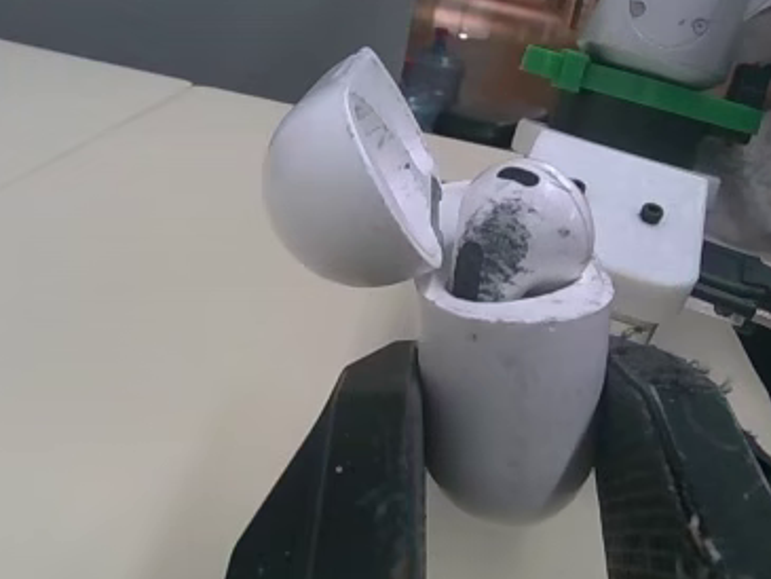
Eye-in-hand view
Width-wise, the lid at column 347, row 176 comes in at two centimetres.
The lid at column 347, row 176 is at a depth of eight centimetres.
